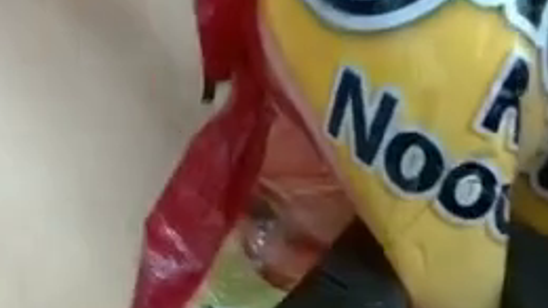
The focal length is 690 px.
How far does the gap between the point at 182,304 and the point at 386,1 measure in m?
0.056

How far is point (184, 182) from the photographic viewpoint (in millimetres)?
99

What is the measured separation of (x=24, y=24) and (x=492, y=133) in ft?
0.362

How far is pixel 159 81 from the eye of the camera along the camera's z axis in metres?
0.142

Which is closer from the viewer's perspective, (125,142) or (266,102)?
(266,102)

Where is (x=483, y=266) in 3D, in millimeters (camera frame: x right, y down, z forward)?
(23, 12, 72)

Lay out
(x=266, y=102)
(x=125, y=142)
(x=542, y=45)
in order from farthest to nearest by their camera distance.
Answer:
(x=125, y=142) → (x=266, y=102) → (x=542, y=45)

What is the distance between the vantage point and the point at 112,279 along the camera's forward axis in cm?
14.7

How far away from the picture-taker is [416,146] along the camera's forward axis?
71 millimetres

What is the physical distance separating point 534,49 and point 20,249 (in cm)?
11.8

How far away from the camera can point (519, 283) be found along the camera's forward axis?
2.76 inches

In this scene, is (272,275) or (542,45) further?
(272,275)

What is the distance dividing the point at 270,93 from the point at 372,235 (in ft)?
0.072

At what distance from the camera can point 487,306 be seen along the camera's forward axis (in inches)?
2.88

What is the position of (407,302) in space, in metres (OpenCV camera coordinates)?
(0.014, 0.015, 0.071)

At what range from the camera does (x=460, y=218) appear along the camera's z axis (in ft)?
0.234

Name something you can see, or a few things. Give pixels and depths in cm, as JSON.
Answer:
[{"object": "red-and-yellow noodle packet", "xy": [511, 87], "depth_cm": 6.8}]

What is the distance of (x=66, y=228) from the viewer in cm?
14.8
